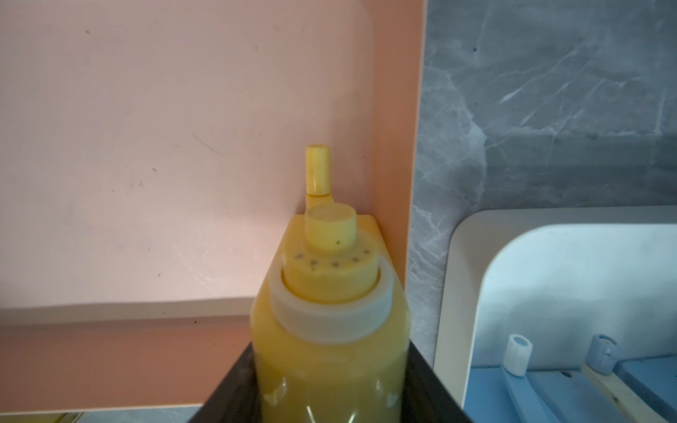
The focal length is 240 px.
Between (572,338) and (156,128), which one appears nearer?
(156,128)

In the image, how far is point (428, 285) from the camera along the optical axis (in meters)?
0.151

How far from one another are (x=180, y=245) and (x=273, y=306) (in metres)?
0.099

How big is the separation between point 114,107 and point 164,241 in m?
0.068

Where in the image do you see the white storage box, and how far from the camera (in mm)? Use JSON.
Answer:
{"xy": [451, 293], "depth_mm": 138}

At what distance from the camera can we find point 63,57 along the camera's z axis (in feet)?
0.360

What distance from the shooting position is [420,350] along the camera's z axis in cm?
16.5

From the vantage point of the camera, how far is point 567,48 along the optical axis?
118mm

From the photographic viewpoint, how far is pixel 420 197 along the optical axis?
5.35 inches

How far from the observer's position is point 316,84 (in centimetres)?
11.6

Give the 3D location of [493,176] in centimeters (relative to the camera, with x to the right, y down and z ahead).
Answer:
(9.1, -1.6, 13.4)

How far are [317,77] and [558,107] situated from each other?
0.419ft

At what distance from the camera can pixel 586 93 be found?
124mm

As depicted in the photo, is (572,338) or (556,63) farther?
(572,338)

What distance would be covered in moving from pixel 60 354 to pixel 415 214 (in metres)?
0.222

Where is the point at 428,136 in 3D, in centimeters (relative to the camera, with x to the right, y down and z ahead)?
(5.2, -3.5, 12.7)

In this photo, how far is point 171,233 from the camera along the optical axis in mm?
134
